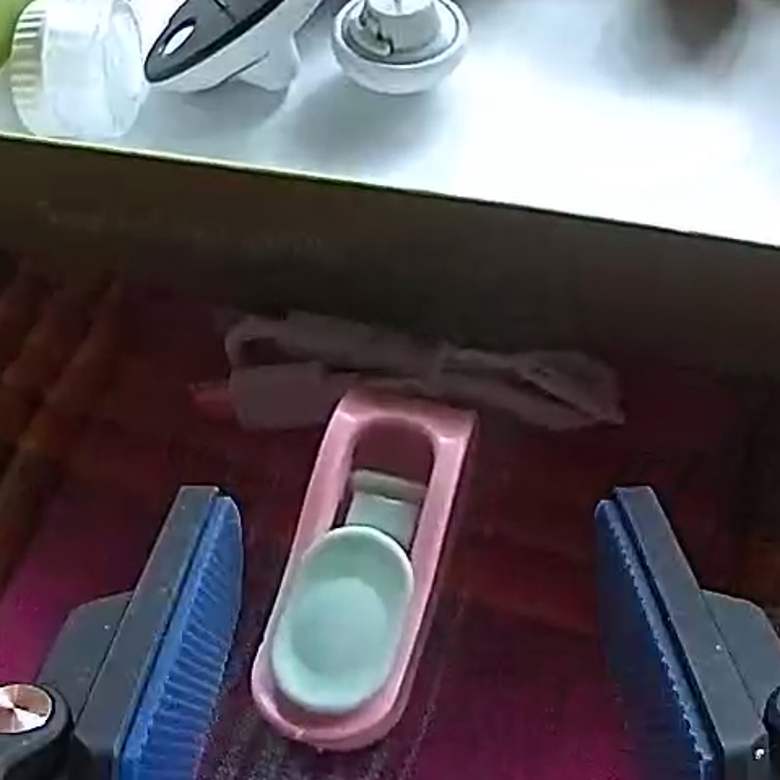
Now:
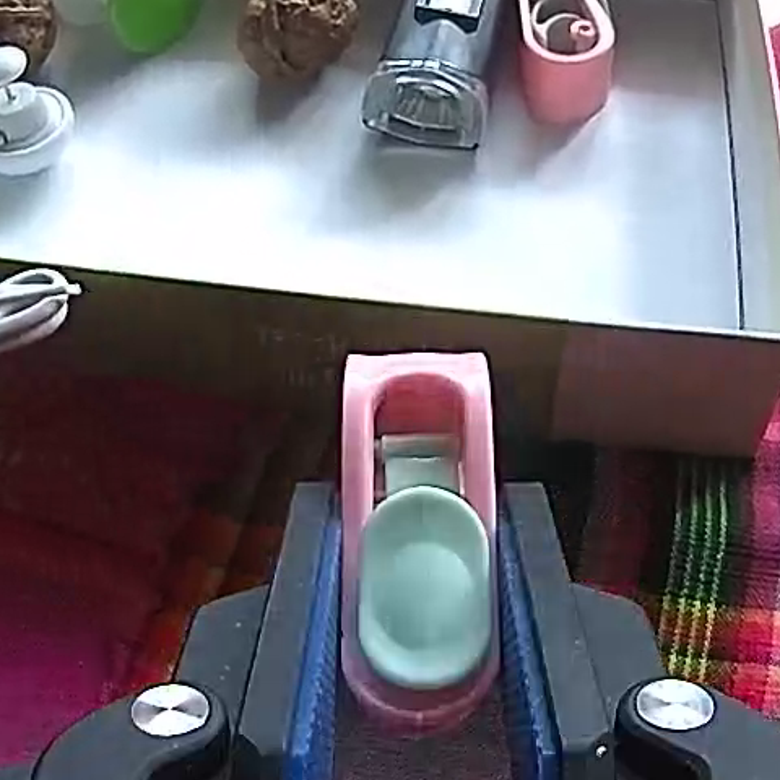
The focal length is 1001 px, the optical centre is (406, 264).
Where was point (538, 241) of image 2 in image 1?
out of view
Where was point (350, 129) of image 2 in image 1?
out of view
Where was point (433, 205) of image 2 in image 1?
out of view
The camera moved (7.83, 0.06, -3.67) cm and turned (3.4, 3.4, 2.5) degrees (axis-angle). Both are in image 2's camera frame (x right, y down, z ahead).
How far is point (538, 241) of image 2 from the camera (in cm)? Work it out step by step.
Same point in image 1: out of view, so can't triangulate
Depth ≈ 20.7 cm
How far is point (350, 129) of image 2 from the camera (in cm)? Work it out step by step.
Same point in image 1: out of view, so can't triangulate
Depth ≈ 23.3 cm
